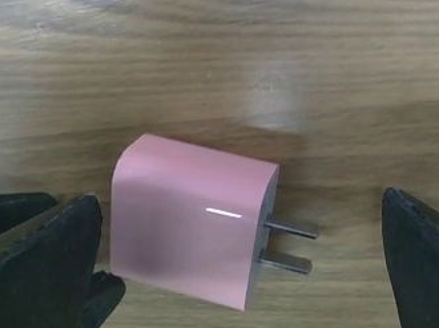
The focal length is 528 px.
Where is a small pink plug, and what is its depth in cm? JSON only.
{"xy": [194, 238], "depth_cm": 14.3}
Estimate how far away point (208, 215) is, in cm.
14.0
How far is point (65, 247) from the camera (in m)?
0.126
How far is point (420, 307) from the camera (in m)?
0.116
